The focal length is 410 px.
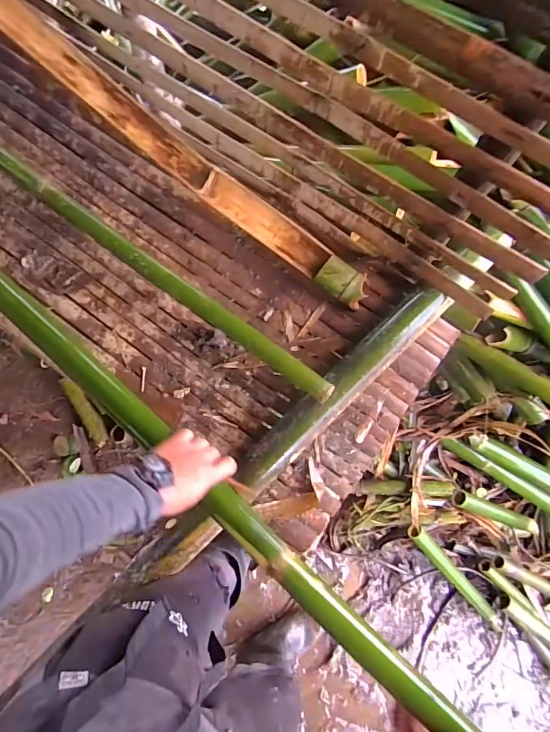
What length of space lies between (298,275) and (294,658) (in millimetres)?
1066

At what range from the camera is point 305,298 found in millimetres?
737

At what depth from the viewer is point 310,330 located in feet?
2.406

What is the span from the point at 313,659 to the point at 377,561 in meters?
0.339

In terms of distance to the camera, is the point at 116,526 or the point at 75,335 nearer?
the point at 116,526

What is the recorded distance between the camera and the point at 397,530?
1182mm

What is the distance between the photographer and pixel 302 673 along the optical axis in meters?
1.182

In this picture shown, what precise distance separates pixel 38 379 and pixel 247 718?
1053mm

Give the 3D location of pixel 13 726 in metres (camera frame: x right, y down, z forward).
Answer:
(-0.230, 0.318, 0.362)

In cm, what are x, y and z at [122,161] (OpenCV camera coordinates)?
(-28.6, -38.3, 76.8)

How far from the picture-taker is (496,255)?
58.0cm

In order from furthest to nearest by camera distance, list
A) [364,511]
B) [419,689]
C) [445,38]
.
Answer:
[364,511] > [419,689] > [445,38]

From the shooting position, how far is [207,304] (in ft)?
2.148

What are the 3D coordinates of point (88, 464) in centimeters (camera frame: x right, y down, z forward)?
(-55.3, 29.3, 122.0)

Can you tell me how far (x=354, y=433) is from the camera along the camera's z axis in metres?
0.710

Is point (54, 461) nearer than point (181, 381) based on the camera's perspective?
No

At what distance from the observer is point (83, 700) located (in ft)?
1.238

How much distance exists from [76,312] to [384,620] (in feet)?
3.802

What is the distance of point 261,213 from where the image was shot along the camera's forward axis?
0.723 metres

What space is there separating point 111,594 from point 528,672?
1251 millimetres

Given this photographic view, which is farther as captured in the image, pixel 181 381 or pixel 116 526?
pixel 181 381

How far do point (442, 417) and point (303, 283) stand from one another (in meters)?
0.575

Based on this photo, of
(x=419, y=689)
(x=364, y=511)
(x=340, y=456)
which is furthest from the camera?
(x=364, y=511)
